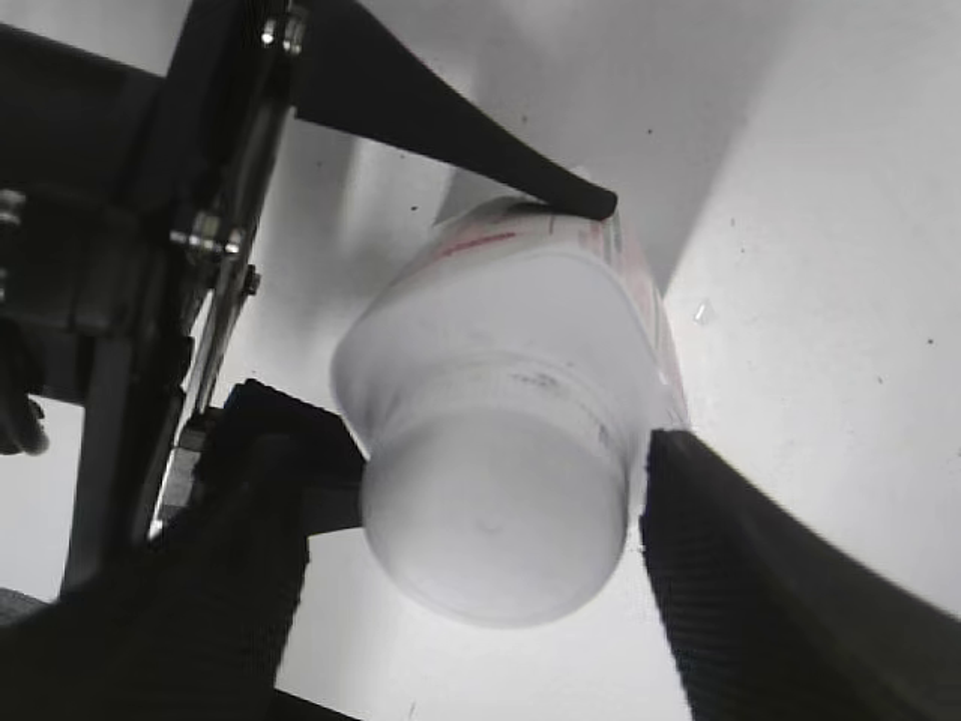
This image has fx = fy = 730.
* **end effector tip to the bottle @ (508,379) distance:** 2.3 centimeters.
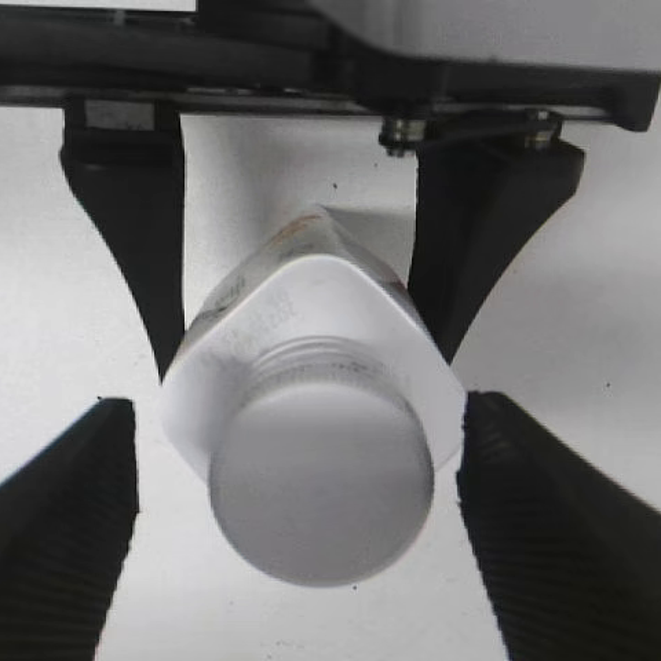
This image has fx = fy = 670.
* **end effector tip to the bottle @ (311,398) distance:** 1.0 centimeters.
